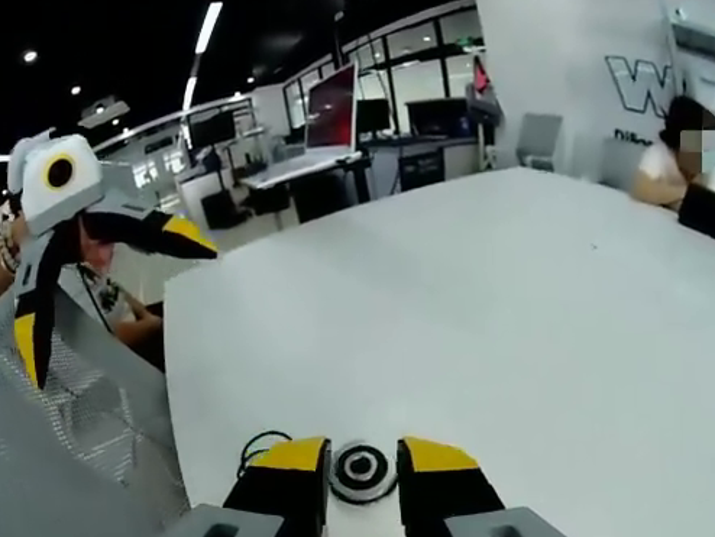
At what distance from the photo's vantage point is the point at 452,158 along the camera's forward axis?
2260mm

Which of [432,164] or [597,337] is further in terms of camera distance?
[432,164]

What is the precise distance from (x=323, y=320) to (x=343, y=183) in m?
2.221

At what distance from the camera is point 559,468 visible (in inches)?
5.32

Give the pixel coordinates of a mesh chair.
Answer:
(29, 453)

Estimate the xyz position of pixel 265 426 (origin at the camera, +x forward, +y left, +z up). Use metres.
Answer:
(0.210, 0.073, -0.122)

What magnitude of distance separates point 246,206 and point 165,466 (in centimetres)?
409.8

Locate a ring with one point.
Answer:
(261, 442)

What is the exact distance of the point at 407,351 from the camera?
0.874ft

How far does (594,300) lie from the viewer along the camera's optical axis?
0.278 meters

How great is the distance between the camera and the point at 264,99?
16.221 feet

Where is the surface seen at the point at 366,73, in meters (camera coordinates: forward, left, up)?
(3.861, -0.120, 2.889)

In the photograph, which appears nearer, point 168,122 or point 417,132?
point 417,132

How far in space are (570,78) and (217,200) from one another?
396.3 centimetres

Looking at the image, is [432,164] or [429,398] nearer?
[429,398]

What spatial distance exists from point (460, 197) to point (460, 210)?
0.103 meters

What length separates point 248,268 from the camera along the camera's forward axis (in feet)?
1.595

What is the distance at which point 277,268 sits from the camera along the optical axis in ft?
1.536

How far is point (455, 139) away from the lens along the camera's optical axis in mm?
2235
